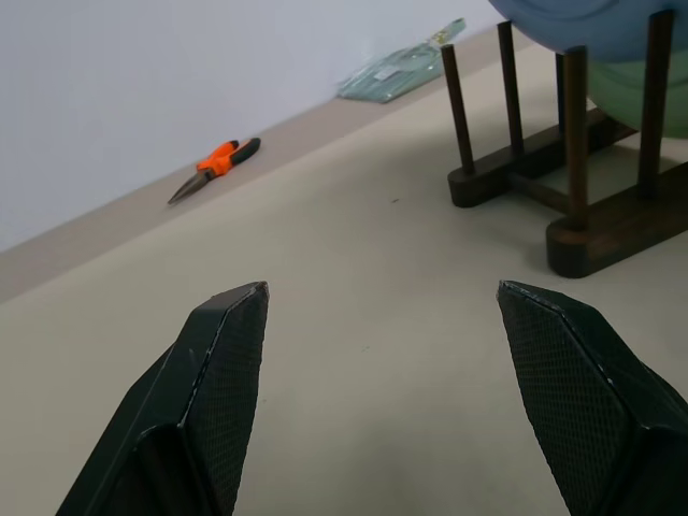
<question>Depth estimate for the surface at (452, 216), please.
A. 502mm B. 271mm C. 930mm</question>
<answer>B</answer>
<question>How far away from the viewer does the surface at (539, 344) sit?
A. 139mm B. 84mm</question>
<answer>B</answer>
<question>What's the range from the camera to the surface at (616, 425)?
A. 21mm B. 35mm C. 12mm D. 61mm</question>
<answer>D</answer>
